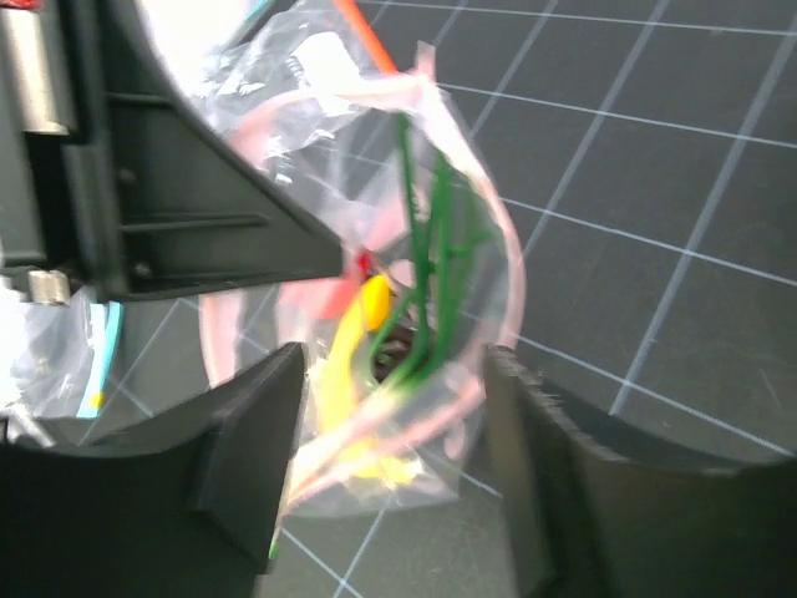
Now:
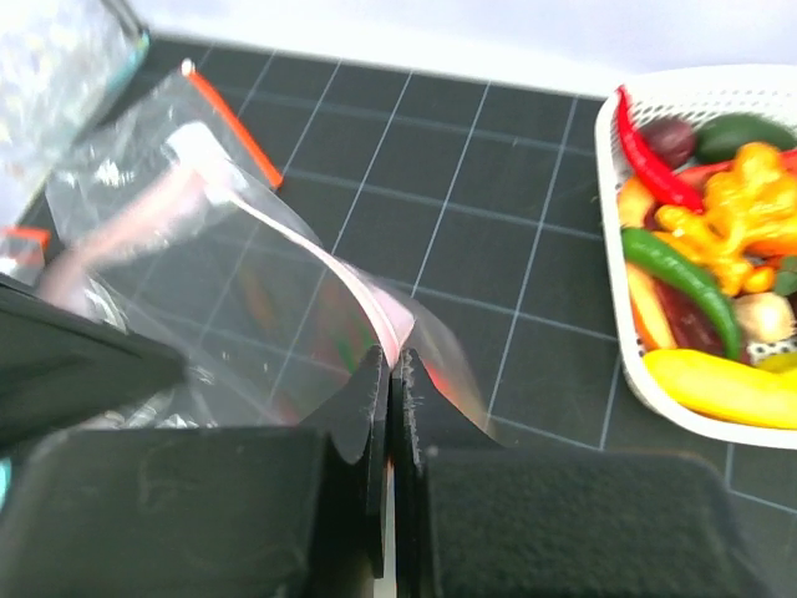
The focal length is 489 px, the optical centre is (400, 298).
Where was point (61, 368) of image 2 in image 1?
moved
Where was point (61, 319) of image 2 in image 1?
moved
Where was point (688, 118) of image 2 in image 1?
out of view
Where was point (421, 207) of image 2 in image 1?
[568, 117]
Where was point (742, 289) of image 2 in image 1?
out of view
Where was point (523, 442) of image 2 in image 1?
[676, 428]
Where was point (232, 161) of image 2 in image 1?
[355, 69]
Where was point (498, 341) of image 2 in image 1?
[655, 288]
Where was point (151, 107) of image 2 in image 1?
[286, 19]
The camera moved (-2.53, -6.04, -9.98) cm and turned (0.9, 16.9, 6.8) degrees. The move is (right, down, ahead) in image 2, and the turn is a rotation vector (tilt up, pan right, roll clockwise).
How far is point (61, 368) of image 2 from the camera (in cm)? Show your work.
In image 1: it moved, so can't triangulate
Depth ≈ 16.6 cm
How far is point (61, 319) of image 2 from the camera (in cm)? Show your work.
In image 1: it moved, so can't triangulate
Depth ≈ 16.5 cm
